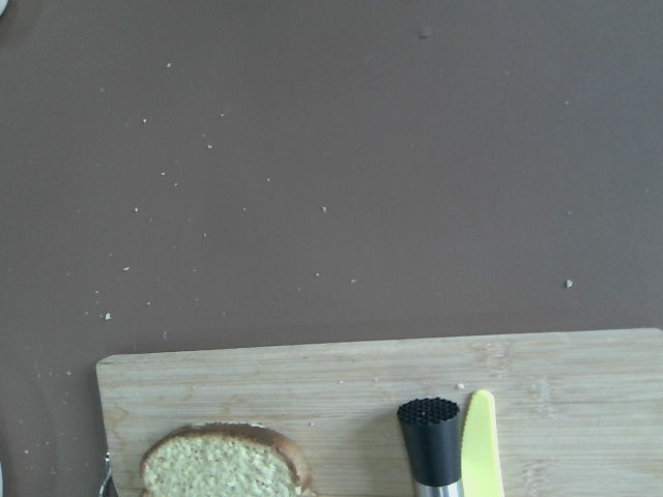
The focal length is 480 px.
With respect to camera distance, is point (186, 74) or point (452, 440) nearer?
point (452, 440)

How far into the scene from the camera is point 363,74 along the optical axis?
28.0 cm

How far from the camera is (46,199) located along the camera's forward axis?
0.334 m

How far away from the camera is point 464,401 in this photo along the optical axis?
262 millimetres

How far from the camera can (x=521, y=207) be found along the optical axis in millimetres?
266

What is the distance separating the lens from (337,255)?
0.291 m

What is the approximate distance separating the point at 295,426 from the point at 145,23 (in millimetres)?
271

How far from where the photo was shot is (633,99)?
0.823 feet

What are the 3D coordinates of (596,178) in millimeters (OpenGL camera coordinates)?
(142, 37, -257)

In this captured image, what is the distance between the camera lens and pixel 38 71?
328 mm

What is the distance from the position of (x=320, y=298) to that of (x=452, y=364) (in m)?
0.086

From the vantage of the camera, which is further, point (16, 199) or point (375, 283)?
point (16, 199)

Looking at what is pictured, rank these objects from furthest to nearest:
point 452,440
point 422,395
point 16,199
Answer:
point 16,199 → point 422,395 → point 452,440

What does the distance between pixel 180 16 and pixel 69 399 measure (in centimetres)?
27.3

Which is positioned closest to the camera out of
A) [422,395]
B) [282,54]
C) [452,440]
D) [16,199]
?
[452,440]

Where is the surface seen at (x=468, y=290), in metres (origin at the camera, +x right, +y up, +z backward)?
(0.078, -0.025, -0.275)

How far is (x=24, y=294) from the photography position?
13.52 inches

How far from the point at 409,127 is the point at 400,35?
0.053m

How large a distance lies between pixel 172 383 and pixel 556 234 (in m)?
0.245

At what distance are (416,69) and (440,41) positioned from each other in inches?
0.77

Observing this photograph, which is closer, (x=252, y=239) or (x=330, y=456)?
(x=330, y=456)

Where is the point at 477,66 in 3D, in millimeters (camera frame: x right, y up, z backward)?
(80, 100, -267)

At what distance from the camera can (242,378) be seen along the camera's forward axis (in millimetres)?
291
